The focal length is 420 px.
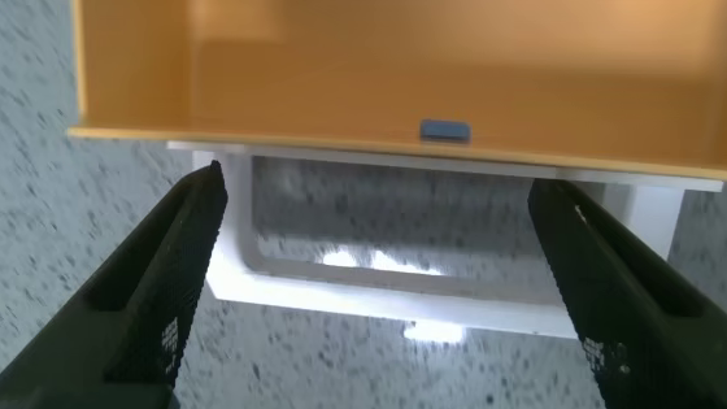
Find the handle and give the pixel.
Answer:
(386,287)

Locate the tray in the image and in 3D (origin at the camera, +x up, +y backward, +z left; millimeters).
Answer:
[386,69], at (48, -149, -8)

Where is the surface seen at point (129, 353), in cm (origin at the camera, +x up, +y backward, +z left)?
(-2.5, -6.7, 3.9)

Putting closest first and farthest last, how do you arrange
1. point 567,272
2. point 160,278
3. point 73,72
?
point 160,278 → point 567,272 → point 73,72

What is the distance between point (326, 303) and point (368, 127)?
6.5 centimetres

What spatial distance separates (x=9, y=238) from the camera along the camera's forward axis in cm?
18.9

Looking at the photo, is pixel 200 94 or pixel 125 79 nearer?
pixel 125 79

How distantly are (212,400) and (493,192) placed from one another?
0.162 metres

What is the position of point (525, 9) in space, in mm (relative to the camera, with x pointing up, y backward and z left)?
(66, -144, -55)

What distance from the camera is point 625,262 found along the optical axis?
9.0 centimetres

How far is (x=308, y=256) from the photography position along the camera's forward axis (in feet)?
0.592

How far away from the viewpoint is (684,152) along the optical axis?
145mm

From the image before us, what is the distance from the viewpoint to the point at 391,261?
178 mm

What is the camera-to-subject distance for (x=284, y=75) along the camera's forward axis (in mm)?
152

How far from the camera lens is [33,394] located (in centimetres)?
5.9

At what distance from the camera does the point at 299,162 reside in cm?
17.1

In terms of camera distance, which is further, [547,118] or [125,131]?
[547,118]

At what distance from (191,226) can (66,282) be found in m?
0.141

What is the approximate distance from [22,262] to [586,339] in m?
0.232
